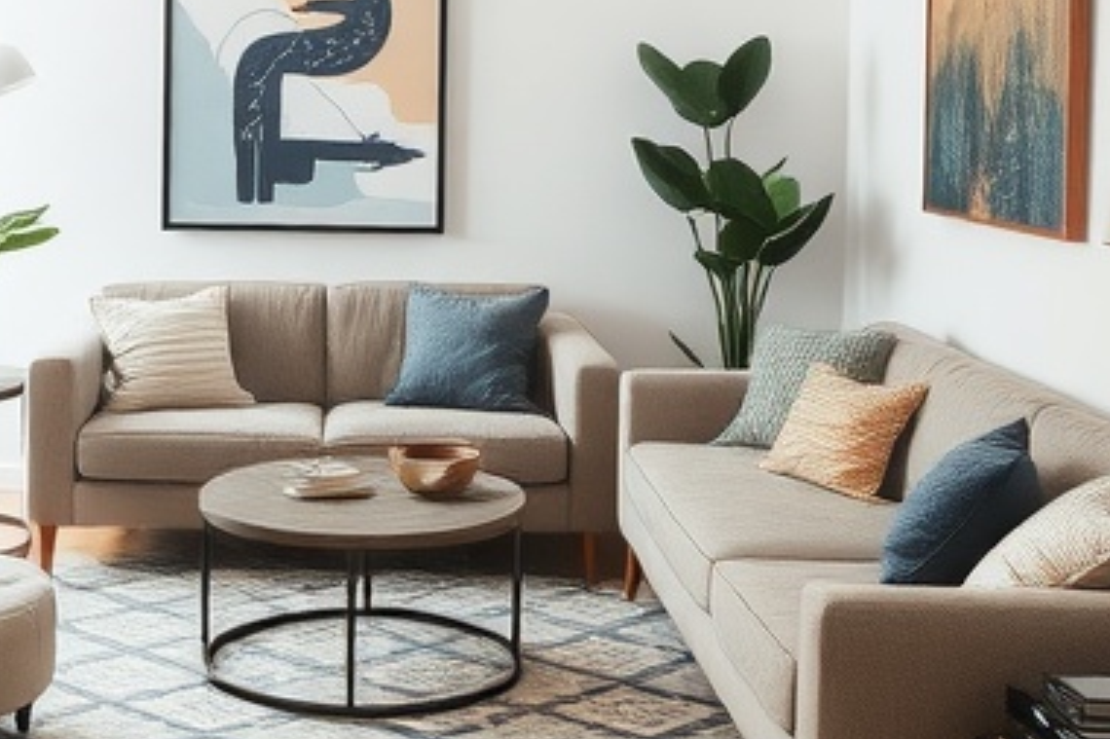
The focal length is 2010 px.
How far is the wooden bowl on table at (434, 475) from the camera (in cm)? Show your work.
Endpoints: (390, 468), (480, 468)
Physical size ≈ 20.1 cm
Size in the image = 480 - 390 = 90 px
Depth = focal length × physical size / size in the image = 2010 × 20.1 / 90 = 448.9 cm
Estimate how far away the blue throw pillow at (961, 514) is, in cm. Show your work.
Endpoints: (1029, 430), (880, 580)
Physical size ≈ 36.7 cm
Size in the image = √((1029 - 880)² + (580 - 430)²) = 211 px
Depth = focal length × physical size / size in the image = 2010 × 36.7 / 211 = 349.6 cm
